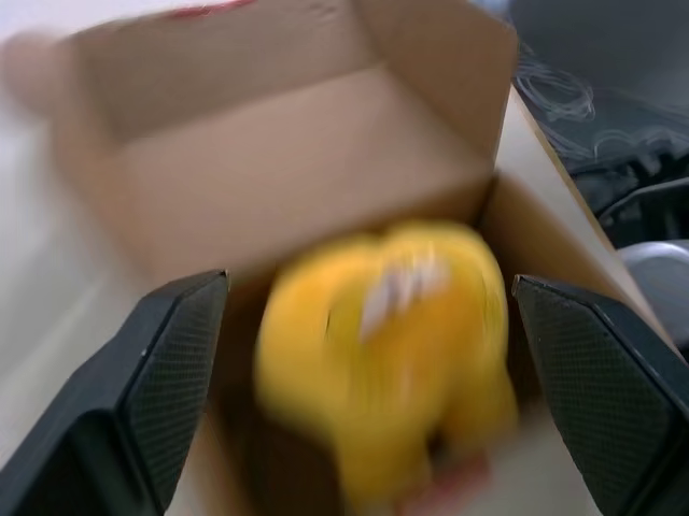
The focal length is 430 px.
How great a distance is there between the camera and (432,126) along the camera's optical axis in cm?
24.3

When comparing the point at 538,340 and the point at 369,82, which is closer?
the point at 538,340

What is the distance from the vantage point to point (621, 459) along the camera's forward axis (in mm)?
65

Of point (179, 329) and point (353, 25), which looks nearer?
point (179, 329)

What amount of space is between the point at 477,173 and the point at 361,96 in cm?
9.9

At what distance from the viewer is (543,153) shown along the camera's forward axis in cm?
23.8

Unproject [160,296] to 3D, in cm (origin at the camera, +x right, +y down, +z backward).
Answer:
(-3.3, 0.7, -7.6)

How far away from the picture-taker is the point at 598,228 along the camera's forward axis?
216 mm

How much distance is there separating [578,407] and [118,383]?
0.250 ft

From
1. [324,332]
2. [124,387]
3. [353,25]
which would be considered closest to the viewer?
[124,387]

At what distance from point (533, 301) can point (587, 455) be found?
1.33 inches

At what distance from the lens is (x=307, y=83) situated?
285 mm

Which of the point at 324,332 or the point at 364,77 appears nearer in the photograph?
the point at 324,332

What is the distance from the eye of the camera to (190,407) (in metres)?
0.07

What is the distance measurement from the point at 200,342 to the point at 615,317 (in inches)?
2.96

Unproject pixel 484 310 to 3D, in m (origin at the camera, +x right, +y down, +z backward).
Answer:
(0.048, 0.017, -0.144)

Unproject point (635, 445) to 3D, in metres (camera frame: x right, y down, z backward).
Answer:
(0.044, 0.028, -0.062)

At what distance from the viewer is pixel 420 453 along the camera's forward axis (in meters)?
0.15

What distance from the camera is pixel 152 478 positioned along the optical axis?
6.3 cm

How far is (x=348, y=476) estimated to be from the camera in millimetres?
154

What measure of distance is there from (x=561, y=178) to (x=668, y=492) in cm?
20.1

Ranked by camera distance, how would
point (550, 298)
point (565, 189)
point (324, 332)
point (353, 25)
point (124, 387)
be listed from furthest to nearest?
point (353, 25), point (565, 189), point (324, 332), point (550, 298), point (124, 387)
